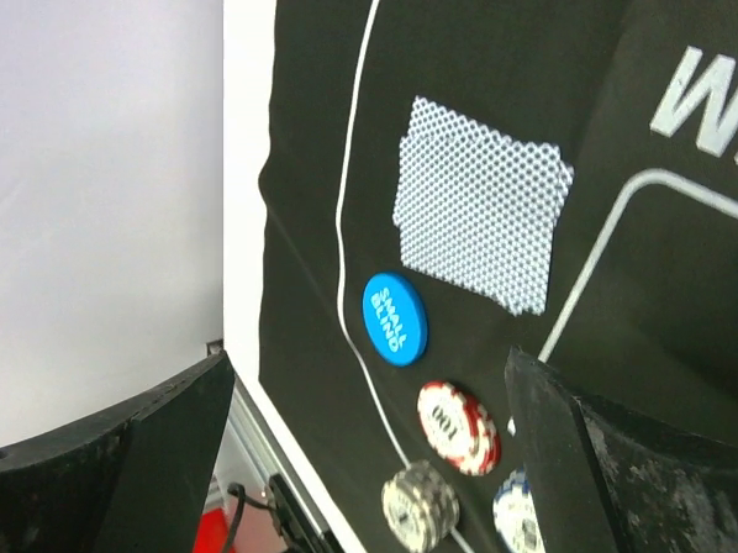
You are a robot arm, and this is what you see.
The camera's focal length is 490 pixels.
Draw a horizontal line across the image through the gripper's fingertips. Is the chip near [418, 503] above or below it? below
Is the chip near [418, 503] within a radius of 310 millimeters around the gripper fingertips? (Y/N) Y
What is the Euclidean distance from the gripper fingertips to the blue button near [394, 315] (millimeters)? 110
